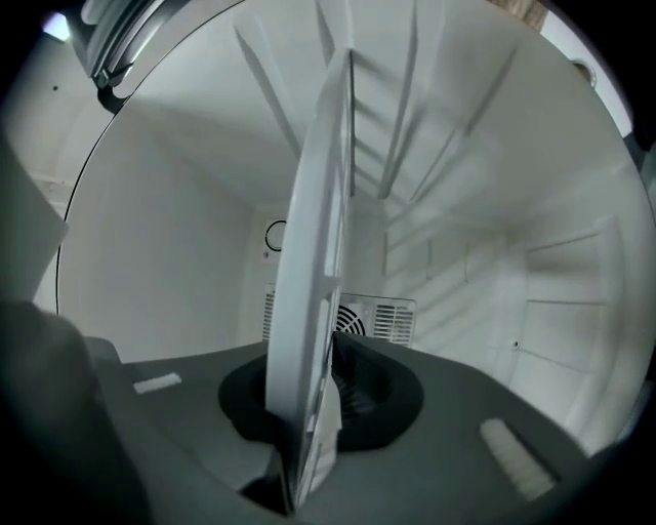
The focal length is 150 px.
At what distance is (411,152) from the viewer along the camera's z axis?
0.10m

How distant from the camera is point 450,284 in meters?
0.17

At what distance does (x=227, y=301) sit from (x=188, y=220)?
110 mm

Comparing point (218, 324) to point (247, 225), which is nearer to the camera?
point (218, 324)

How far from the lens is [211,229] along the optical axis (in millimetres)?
150

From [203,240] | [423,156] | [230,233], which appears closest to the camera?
[423,156]

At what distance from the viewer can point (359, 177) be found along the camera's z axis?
0.466ft

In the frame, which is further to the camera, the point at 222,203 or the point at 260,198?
the point at 260,198

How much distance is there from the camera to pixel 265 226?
0.23 meters

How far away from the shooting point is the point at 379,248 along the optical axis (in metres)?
0.19

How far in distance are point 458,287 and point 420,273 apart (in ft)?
0.20

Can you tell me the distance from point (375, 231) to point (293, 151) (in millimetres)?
134

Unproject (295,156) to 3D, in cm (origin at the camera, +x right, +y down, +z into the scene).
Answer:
(-2.7, -9.2, 12.2)

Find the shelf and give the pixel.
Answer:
(318, 204)

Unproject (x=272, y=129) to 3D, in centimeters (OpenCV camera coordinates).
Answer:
(-4.0, -9.8, 9.3)

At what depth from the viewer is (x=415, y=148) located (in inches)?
3.69

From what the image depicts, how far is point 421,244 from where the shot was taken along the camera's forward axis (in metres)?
0.18

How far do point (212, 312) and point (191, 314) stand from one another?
3.0 cm
